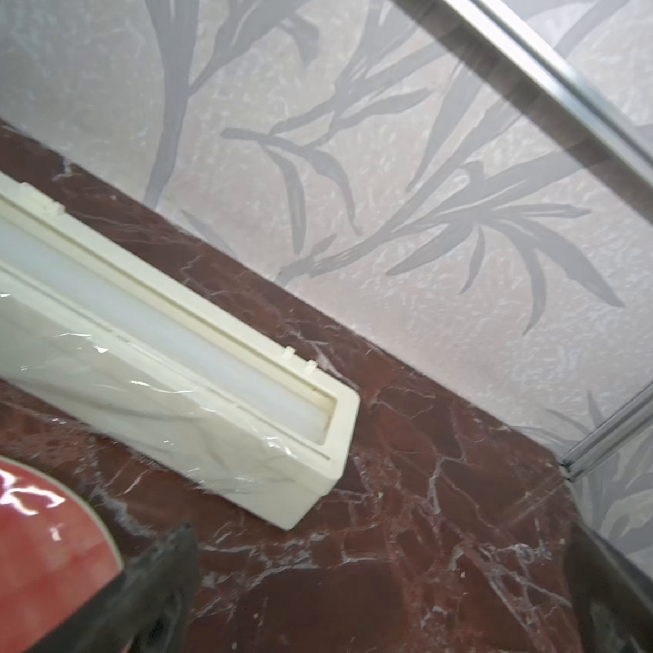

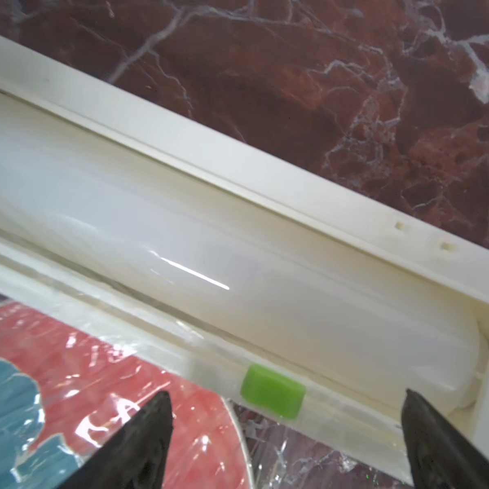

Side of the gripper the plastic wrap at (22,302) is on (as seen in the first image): left
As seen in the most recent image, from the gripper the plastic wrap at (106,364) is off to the left.
